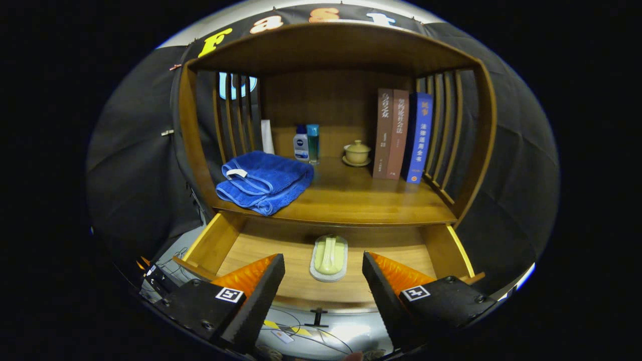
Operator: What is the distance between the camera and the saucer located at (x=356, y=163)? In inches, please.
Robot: The distance from the camera to the saucer located at (x=356, y=163) is 19 inches.
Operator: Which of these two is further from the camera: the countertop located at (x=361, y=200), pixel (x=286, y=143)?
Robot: Depth comparison of the countertop located at (x=361, y=200) and pixel (x=286, y=143): the farther is pixel (x=286, y=143).
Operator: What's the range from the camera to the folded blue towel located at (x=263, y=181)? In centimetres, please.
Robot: The folded blue towel located at (x=263, y=181) has a depth from the camera of 30 centimetres.
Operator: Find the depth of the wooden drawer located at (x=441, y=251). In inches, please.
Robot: Measured from the camera, the wooden drawer located at (x=441, y=251) is 10 inches away.
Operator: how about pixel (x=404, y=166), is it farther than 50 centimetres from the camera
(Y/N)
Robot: N.
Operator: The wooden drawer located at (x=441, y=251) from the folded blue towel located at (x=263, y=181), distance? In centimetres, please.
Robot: The distance separating the wooden drawer located at (x=441, y=251) and the folded blue towel located at (x=263, y=181) is roughly 40 centimetres.
